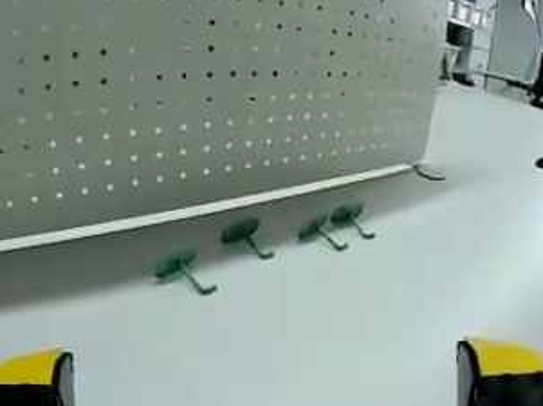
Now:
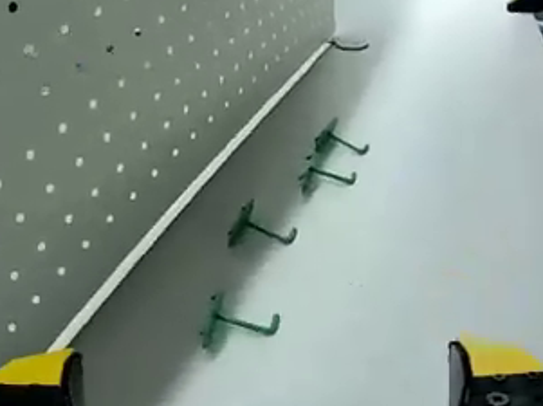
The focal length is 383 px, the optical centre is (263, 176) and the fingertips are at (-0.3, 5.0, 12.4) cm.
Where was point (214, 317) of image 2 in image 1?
[176, 264]
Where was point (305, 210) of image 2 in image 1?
[294, 249]
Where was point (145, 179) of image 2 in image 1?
[197, 171]
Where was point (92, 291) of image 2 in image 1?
[107, 220]
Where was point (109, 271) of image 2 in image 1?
[126, 216]
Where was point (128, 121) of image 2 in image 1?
[203, 127]
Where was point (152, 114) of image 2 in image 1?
[222, 132]
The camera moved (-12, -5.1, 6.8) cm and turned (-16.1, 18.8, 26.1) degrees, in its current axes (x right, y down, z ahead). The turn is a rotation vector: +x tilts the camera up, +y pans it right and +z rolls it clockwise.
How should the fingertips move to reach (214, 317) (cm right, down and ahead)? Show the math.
In image 1: (176, 264)
Lens distortion: small
With the camera's turn undone = (176, 264) rotated by (16.1, -18.8, -26.1) degrees = (68, 223)
Shift in x = 68 - 214 = -146 px
Pixels from centre = 68 - 263 = -195 px
Depth = (focal length * move right - pixels from centre * move ahead) / shift = (383 * (-12) - (-195) * 6.8) / (-146) = (-4596 - (-1326)) / (-146) = -3270 / (-146) = 22.4 cm
Right of the camera: about -3.0 cm
Down from the camera: about 8.7 cm
Offset = (right, down, depth) - fingertips = (-3.0, 8.7, 22.4) - (-0.3, 5.0, 12.4) = (-2.7, 3.7, 10.0) cm
Between the fingers? no
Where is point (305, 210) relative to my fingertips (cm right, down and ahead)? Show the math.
In image 1: (294, 249)
Lens distortion: small
With the camera's turn undone = (294, 249) rotated by (16.1, -18.8, -26.1) degrees = (175, 151)
Shift in x = 175 - 305 = -130 px
Pixels from centre = 175 - 263 = -88 px
Depth = (focal length * move right - pixels from centre * move ahead) / shift = (383 * (-12) - (-88) * 6.8) / (-130) = (-4596 - (-598.4)) / (-130) = -3997.6 / (-130) = 30.8 cm
Right of the camera = (x - centre x) * depth / focal length = (305 - 263) * 30.8 / 383 = 3.4 cm
Down from the camera = (y - centre y) * depth / focal length = (210 - 176) * 30.8 / 383 = 2.7 cm
Offset = (right, down, depth) - fingertips = (3.4, 2.7, 30.8) - (-0.3, 5.0, 12.4) = (3.7, -2.3, 18.4) cm
Between the fingers? no
